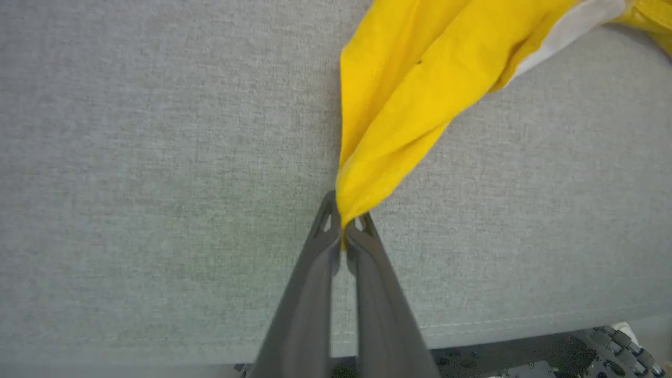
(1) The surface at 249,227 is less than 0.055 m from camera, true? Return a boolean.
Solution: false
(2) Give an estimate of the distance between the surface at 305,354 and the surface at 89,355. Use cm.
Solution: Roughly 12.1 cm in a straight line.
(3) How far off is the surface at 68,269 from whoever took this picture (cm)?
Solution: That's 9.8 cm.
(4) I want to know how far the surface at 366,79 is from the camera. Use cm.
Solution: It's roughly 11.1 cm from the lens.
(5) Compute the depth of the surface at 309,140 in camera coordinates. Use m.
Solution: Roughly 0.114 m from the viewpoint.
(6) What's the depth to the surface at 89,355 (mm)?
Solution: Close to 103 mm.
